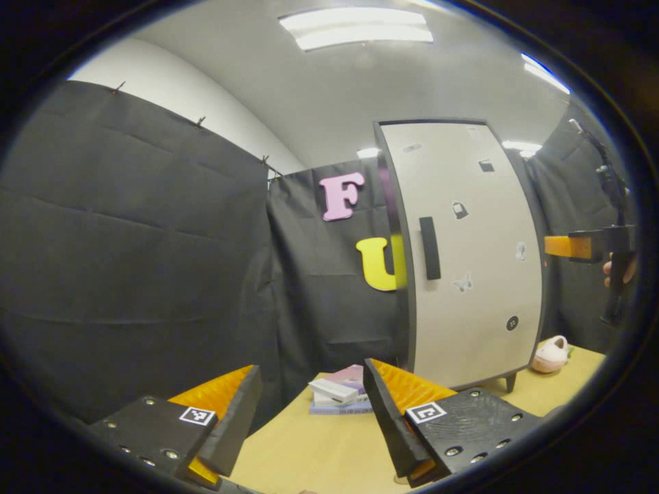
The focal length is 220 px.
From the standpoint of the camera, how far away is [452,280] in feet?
1.365

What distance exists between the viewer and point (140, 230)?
0.544 m

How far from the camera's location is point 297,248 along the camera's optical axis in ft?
4.003

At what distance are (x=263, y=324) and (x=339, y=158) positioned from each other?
3.074 m

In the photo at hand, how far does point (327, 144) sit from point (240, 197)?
2.256m

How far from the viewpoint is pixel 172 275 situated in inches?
25.30

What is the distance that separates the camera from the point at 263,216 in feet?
4.407

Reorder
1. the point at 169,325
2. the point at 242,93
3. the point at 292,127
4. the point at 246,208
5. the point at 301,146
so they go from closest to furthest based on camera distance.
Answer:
1. the point at 169,325
2. the point at 246,208
3. the point at 242,93
4. the point at 292,127
5. the point at 301,146

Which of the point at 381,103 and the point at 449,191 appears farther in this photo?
the point at 381,103

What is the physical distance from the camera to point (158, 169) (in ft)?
2.087

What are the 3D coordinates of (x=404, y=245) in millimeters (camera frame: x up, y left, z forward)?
(4, -164, 457)

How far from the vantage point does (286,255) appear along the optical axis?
1206 mm

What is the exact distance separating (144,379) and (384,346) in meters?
1.023

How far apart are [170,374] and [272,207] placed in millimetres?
1181

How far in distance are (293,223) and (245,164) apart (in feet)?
1.798

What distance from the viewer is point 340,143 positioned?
2.870 metres

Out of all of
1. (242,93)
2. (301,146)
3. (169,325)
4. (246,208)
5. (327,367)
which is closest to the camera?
(169,325)

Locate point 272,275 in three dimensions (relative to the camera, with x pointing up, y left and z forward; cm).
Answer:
(-18.2, 32.0, 119.1)

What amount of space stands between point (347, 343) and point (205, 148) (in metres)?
1.356

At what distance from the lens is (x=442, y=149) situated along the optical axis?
0.480 meters

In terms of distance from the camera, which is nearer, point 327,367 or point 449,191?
point 449,191

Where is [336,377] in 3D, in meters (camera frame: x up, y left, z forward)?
(-0.513, -0.037, 0.642)

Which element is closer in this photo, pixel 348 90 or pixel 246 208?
pixel 246 208
